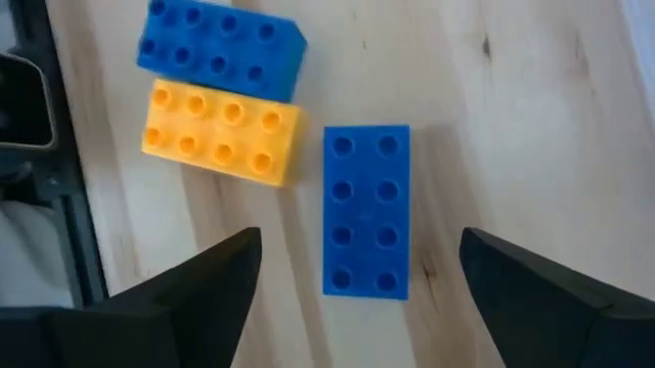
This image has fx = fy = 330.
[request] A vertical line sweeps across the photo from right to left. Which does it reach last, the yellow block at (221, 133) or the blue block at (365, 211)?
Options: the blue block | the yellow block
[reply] the yellow block
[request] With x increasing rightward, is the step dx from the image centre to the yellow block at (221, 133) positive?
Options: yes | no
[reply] no
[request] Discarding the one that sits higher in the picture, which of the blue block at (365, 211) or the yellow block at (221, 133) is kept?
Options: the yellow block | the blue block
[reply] the blue block
